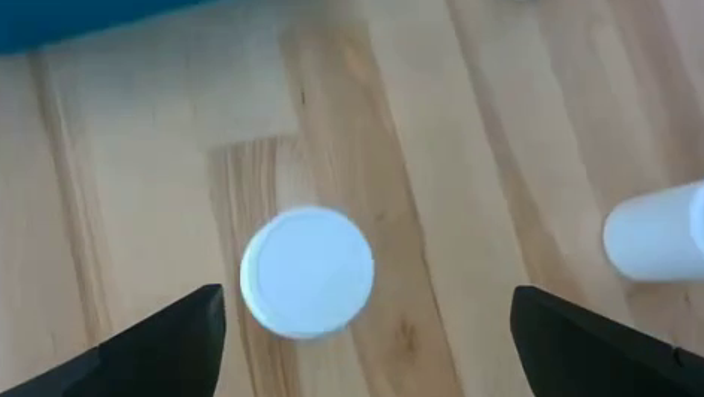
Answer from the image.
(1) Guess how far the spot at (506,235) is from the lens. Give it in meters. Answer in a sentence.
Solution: The spot at (506,235) sits 0.234 m from the camera.
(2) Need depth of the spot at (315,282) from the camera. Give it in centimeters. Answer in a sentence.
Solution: Seen from the camera, the spot at (315,282) lies at a depth of 14.2 cm.
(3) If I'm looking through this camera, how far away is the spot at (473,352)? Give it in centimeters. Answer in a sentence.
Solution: From the lens, the spot at (473,352) is about 21.8 cm away.
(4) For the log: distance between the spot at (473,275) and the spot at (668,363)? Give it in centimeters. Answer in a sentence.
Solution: The spot at (668,363) lies at a distance from the spot at (473,275) of about 15.7 cm.
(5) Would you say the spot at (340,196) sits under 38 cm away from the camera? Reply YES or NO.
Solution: YES.
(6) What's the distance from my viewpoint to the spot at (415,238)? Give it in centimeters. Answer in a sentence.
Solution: Relative to the camera, the spot at (415,238) sits at a depth of 22.5 cm.
